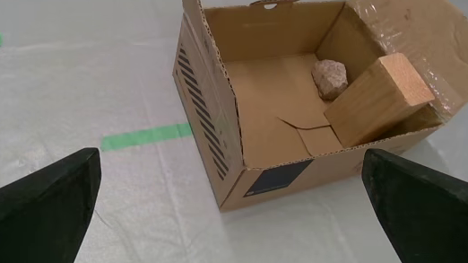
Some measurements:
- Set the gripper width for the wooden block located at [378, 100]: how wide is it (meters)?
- Looks like 0.061 meters.
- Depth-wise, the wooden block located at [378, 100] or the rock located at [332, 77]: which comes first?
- Closer: the wooden block
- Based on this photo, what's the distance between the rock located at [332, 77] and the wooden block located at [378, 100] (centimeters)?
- That's roughly 8.5 centimeters.
